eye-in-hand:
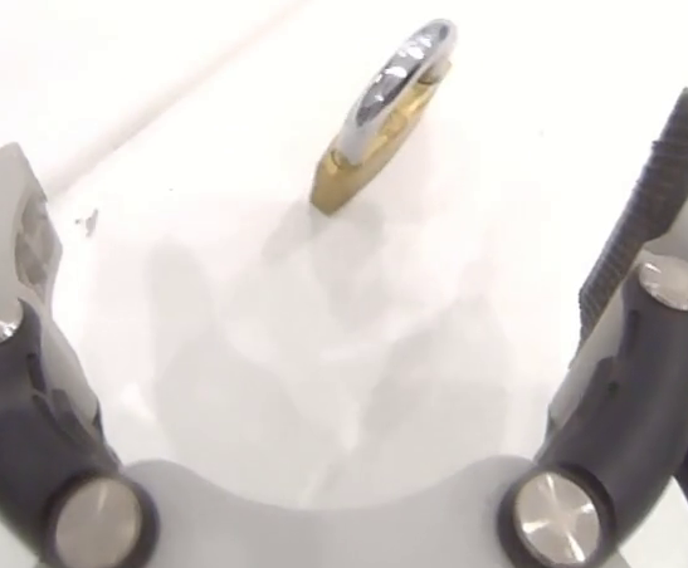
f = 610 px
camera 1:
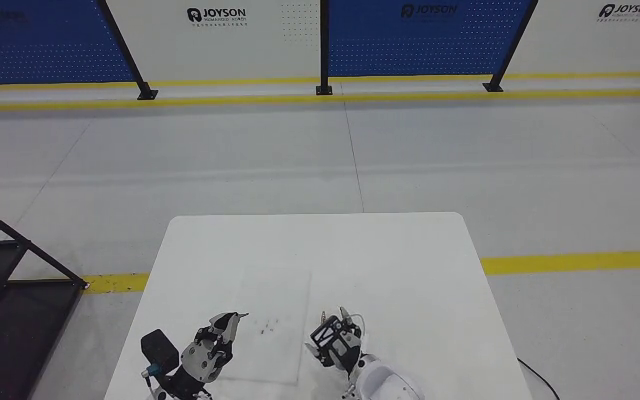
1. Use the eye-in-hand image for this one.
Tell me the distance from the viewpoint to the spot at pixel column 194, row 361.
16.4 cm.
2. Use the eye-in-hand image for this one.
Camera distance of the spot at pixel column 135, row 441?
16.0 cm.
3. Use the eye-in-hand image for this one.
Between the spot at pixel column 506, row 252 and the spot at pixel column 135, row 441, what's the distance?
10.8 cm.
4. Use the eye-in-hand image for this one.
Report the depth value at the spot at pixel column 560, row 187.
18.1 cm.
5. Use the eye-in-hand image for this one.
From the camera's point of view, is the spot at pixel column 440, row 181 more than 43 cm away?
No.
